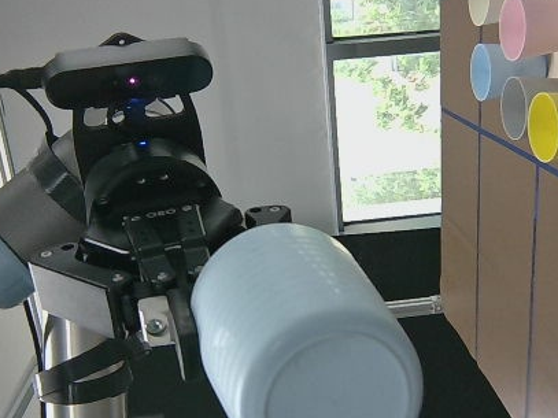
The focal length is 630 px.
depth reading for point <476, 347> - 129.1 centimeters
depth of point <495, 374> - 118.7 centimeters
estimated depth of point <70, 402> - 58.5 centimeters
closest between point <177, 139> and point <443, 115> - point <177, 139>
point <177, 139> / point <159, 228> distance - 7.9 centimeters
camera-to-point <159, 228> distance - 31.3 centimeters
